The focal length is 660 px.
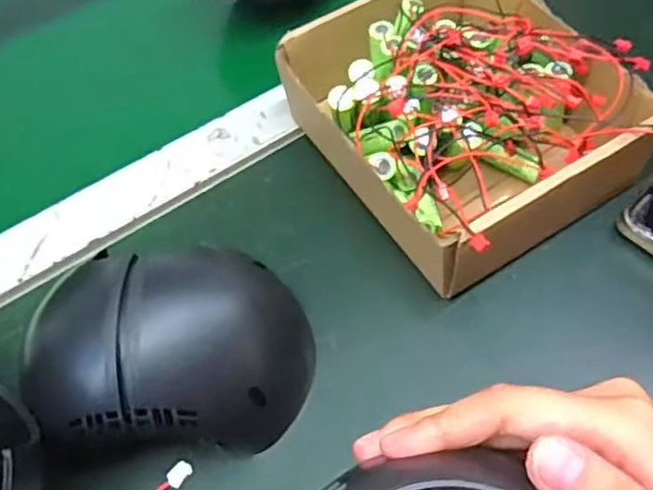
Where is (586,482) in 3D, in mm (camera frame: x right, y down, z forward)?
(70, 64, 177)

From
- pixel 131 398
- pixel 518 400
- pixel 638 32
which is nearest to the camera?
pixel 518 400

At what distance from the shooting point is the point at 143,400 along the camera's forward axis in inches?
10.50

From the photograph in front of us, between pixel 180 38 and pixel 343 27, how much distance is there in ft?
1.748

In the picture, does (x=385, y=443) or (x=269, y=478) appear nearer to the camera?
(x=385, y=443)

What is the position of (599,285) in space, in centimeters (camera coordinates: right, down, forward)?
(13.8, 2.1, 32.8)

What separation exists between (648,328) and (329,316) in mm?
156

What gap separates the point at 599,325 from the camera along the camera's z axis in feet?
1.051

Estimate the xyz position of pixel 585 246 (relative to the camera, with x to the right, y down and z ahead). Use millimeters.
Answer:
(134, 1, 336)

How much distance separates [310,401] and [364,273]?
0.072 m

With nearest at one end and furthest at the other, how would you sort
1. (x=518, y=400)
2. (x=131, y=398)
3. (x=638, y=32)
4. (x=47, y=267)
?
(x=518, y=400)
(x=131, y=398)
(x=47, y=267)
(x=638, y=32)

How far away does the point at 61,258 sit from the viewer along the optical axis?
0.372m

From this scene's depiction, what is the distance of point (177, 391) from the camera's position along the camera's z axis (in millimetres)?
276

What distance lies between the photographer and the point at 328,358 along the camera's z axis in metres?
0.323

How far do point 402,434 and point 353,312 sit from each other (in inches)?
4.77

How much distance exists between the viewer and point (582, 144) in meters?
0.321

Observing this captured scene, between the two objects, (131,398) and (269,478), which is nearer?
(131,398)

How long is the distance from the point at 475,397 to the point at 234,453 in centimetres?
13.1

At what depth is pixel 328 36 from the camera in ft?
1.233

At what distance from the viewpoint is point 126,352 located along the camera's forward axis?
267 millimetres

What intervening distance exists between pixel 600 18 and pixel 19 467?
44.0 cm

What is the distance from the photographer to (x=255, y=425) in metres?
0.300

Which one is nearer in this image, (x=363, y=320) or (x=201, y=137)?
(x=363, y=320)
